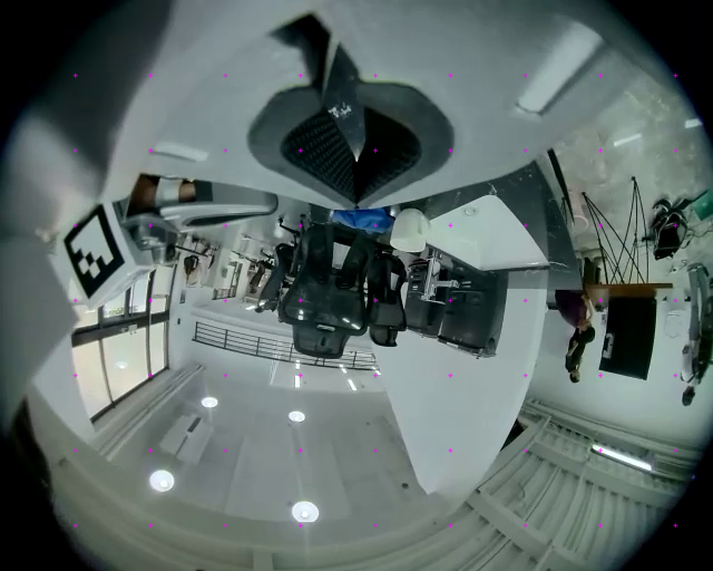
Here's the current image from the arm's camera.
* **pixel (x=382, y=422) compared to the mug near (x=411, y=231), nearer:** The mug near (x=411, y=231).
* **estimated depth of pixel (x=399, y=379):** 3.05 metres.
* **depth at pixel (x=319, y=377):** 5.93 metres.
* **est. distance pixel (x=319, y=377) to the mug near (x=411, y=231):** 6.81 metres.
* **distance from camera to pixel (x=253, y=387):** 5.07 metres.
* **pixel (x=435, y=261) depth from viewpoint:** 0.62 metres.
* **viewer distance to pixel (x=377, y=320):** 1.40 metres.
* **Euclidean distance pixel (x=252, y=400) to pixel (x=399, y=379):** 5.23 metres.
